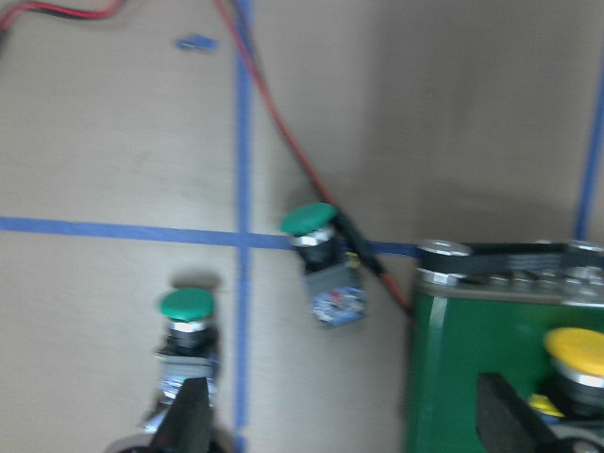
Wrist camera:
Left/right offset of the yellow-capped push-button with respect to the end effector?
Compared with the fingertips, the yellow-capped push-button sits off to the side by 14.0 cm right.
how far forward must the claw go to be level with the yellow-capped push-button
Depth-wise, along the approach, the yellow-capped push-button lies in front of the fingers by 8.3 cm.
